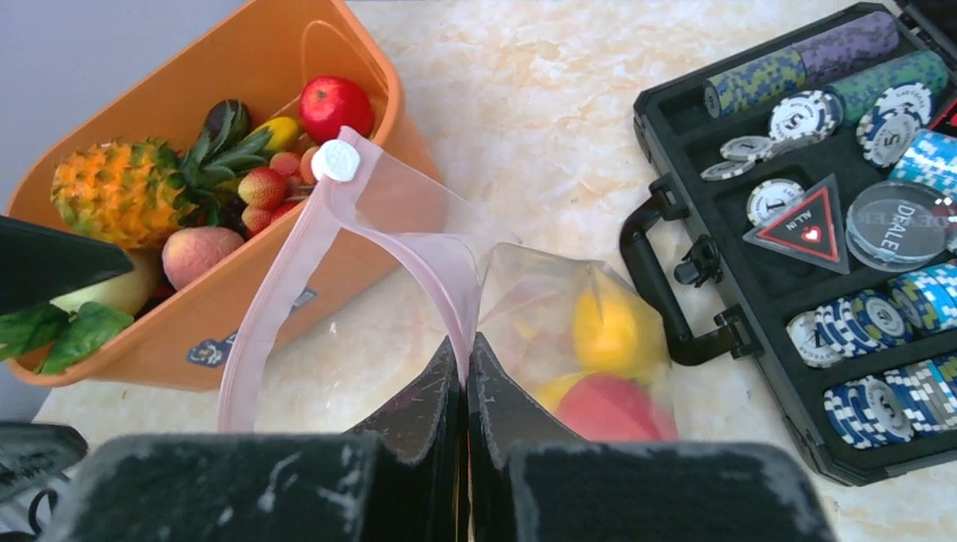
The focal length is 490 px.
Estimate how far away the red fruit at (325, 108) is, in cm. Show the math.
Real size: about 7.4 cm
Edges: (299, 113), (369, 101)
Size in the image = sqrt((369 - 299)^2 + (113 - 101)^2) = 71 px
Depth = focal length * real size / size in the image = 490 * 7.4 / 71 = 51.1 cm
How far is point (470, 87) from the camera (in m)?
0.572
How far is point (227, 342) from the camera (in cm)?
42.5
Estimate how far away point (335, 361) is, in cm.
48.3
